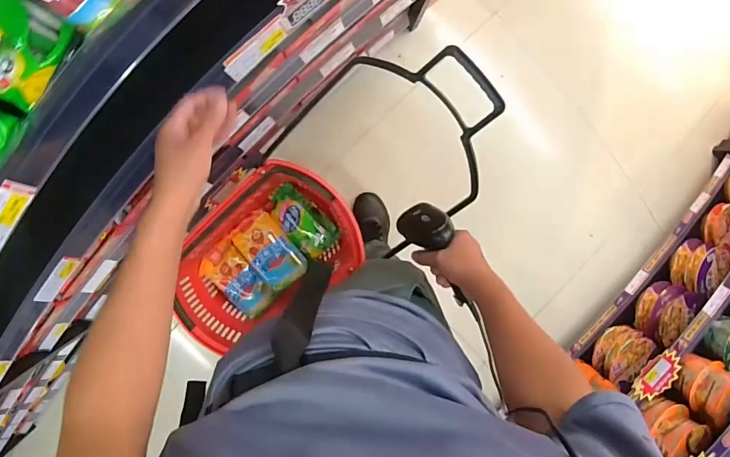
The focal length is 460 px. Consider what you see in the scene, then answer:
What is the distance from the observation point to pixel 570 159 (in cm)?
143.8

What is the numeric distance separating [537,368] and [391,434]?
21.2 centimetres

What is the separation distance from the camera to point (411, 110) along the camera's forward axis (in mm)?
1273

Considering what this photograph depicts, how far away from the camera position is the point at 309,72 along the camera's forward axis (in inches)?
35.35

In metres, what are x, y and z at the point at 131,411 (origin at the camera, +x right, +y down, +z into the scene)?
(-0.196, 0.154, 0.327)

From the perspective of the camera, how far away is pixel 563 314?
129.8cm

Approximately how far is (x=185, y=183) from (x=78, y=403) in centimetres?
22.7

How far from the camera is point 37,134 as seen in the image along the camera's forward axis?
11.44 inches

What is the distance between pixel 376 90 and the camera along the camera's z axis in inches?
49.82

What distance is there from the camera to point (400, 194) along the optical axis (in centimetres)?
132.5

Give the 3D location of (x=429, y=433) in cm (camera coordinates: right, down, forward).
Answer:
(4.5, 13.6, 28.1)

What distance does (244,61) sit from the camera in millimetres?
537

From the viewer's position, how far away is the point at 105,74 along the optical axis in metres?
0.299

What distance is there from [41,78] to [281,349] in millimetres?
304

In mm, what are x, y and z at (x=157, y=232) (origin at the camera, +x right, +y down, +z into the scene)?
(-188, 2, 386)
